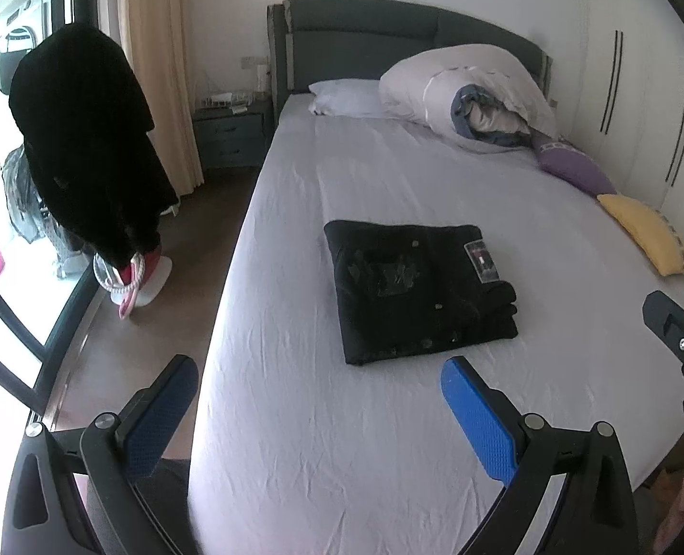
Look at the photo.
Pixel (261, 499) sits 23 centimeters from the camera.
The actual distance between pixel (176, 114) and pixel (261, 499) is close to 173 centimeters.
From where the picture was taken, pixel (365, 242) is about 47 centimeters away.
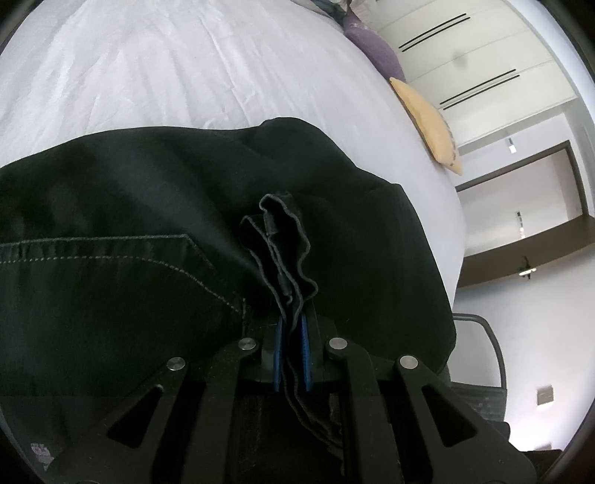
Pixel (324, 227) sits 17 centimeters from the camera.
The actual distance between pixel (302, 189) and pixel (137, 301) is close to 14 centimeters.
From where the picture was taken, pixel (262, 375) is about 7 centimeters away.
